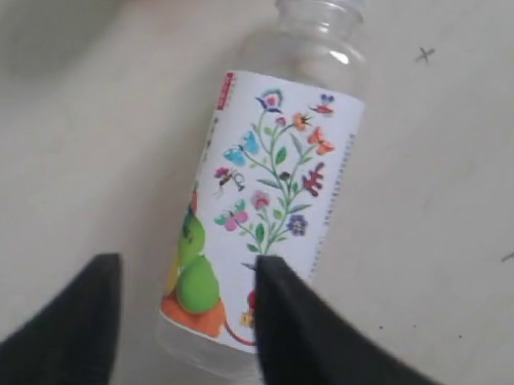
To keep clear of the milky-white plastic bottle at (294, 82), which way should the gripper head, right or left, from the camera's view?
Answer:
Left
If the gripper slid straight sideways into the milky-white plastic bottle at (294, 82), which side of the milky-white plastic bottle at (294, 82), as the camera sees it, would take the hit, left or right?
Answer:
Left
